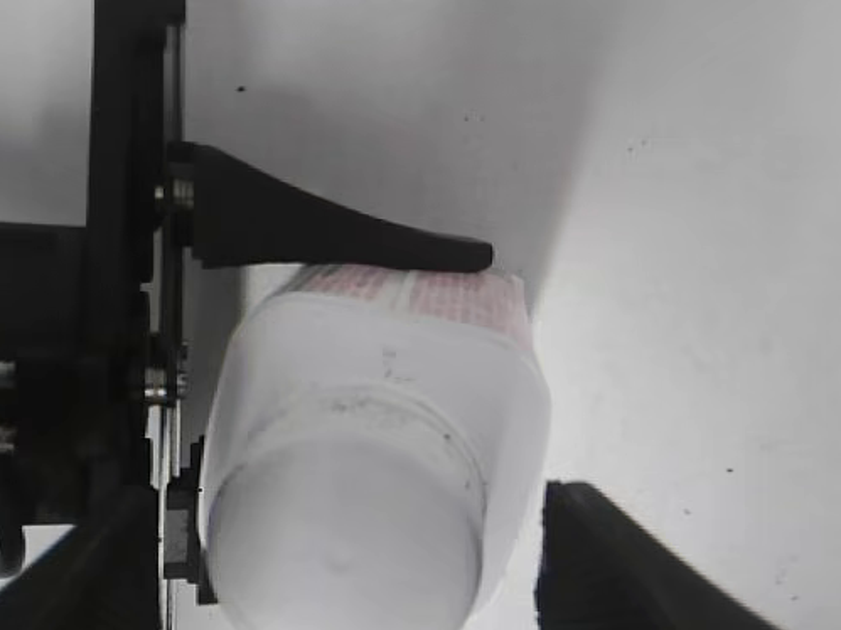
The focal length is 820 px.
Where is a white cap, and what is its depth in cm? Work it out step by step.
Position in the image: (346, 526)
Edge pixels: (209, 537), (479, 537)
Apparent size = 479 - 209 = 270 px
Physical size ~ 3.8 cm
Distance from the camera = focal length * physical size / apparent size = 820 * 3.8 / 270 = 11.5 cm
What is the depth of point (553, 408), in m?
0.23
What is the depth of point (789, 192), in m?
0.20
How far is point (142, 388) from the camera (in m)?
0.16
